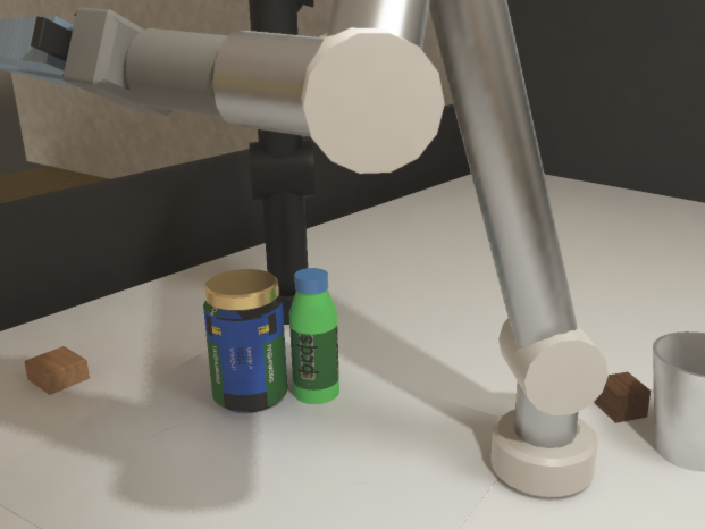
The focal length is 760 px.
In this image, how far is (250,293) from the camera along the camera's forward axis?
0.649 m

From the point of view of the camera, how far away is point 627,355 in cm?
77.3

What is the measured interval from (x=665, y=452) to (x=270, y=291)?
35.3cm

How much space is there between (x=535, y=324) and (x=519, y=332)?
0.016 meters

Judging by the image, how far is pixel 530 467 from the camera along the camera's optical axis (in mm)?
559

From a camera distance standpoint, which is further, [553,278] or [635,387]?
[635,387]

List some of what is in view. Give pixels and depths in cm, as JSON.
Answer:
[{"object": "jar", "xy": [245, 339], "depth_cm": 65.6}, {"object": "bottle", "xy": [313, 338], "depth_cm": 67.5}, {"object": "block", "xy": [623, 397], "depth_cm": 65.2}, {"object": "cup", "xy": [698, 401], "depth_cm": 56.5}]

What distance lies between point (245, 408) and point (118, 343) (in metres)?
0.221

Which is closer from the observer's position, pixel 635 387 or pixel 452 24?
pixel 452 24

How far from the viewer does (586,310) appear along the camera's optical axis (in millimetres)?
878

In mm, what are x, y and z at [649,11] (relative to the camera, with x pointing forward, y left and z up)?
(1238, -493, 418)

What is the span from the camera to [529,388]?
53.5 cm

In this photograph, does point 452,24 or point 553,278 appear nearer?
point 452,24

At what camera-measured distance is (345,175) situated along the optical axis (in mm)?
1298

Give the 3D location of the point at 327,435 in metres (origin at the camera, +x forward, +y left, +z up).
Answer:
(0.653, 0.021, -0.147)

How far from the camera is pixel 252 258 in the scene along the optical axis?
3.493 ft

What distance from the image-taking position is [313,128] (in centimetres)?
32.8

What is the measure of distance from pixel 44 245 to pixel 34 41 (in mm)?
612
